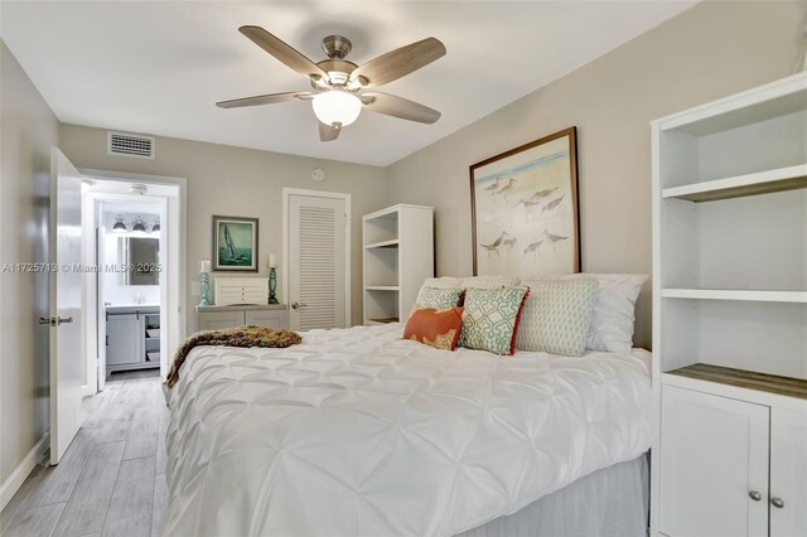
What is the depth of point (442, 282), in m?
3.21
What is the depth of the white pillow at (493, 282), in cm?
284.6
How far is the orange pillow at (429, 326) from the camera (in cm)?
245.6
